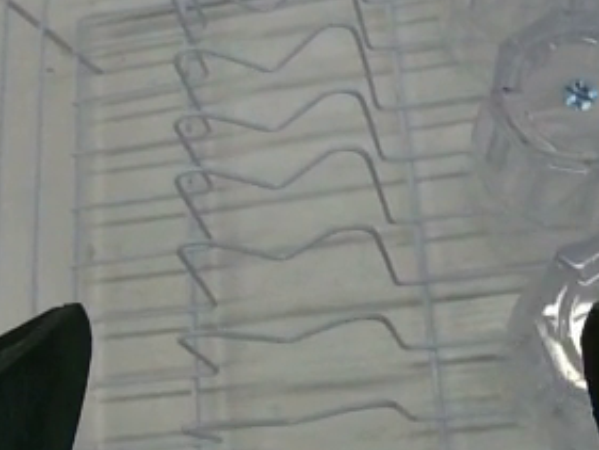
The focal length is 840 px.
Depth reading at the surface at (435, 419)?
38.2 cm.
What distance is there between the dish rack at (128, 312) and the surface at (160, 442)?
6.6 cm.
Is the dish rack at (128, 312) out past 60 cm from the camera? Return a boolean.
False
What's the distance between the surface at (195, 425) and the surface at (327, 161)?
14.5 cm.
Estimate how far from the lens the surface at (444, 276) is.
39.9 cm.
How far away from the viewer does the surface at (408, 60) sit?
43.3 cm.
From this vantage point, how far off is the surface at (195, 425)?
40.6 cm.
